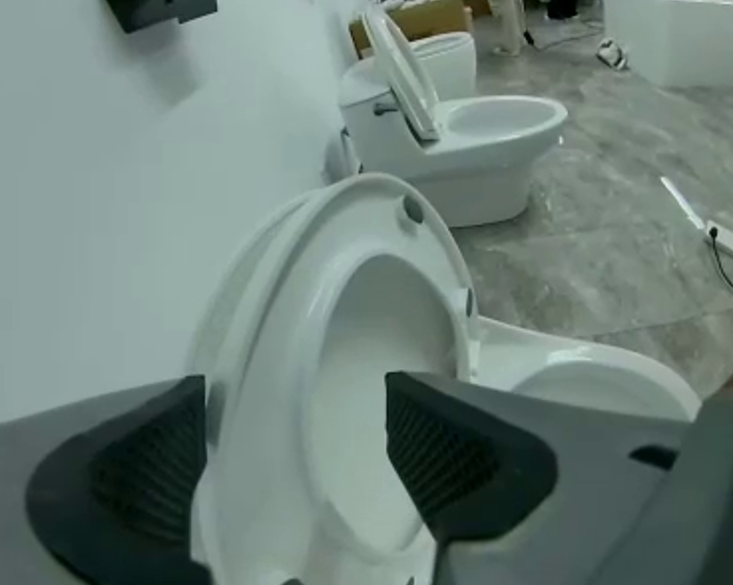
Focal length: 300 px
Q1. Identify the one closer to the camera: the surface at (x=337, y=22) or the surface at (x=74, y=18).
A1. the surface at (x=74, y=18)

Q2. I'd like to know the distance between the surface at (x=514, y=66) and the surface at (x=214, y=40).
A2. 2.58 m

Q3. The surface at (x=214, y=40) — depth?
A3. 0.46 m

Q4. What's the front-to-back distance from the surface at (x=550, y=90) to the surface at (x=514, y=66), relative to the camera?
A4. 0.33 m

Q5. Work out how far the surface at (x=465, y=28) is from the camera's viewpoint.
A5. 1.62 m

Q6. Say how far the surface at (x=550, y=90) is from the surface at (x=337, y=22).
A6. 1.50 m

